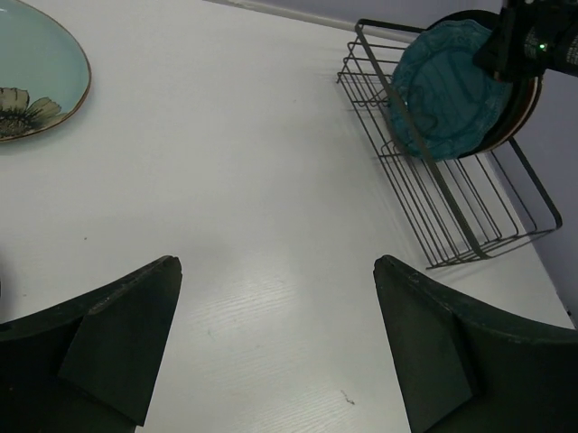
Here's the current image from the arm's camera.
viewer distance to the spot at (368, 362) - 17.1 in
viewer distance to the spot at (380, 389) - 16.8 in
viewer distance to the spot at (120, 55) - 17.7 in
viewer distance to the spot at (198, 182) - 16.8 in
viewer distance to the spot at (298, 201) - 19.1 in
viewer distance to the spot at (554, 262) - 28.6 in
